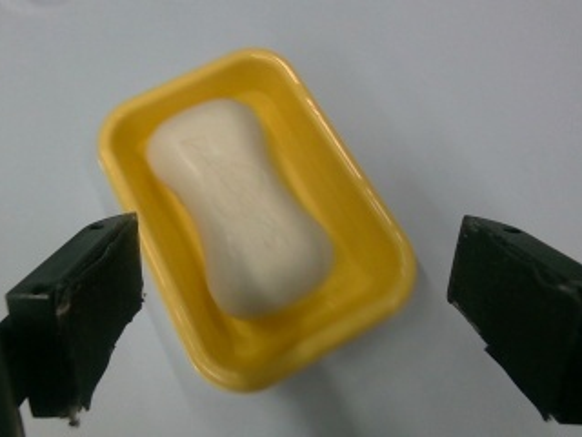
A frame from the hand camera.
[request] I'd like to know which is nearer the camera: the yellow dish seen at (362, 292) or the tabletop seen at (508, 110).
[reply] the yellow dish
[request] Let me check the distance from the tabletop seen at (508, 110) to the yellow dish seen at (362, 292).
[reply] 0.134 metres
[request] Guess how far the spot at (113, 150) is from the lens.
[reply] 0.162 metres
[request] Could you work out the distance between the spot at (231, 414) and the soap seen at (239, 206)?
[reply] 0.090 metres
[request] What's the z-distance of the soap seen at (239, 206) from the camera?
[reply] 0.149 metres
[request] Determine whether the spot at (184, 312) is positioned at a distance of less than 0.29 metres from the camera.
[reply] yes
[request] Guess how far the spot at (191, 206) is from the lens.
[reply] 0.154 metres
